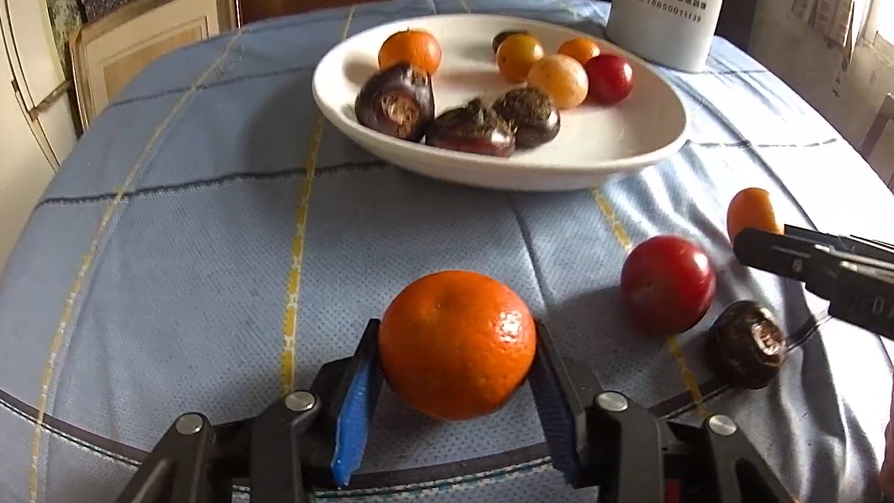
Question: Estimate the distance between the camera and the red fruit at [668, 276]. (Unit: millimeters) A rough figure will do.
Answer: Approx. 129 millimetres

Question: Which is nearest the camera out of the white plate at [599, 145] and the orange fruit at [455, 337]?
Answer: The orange fruit

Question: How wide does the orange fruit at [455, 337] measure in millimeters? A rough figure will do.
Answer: Approx. 41 millimetres

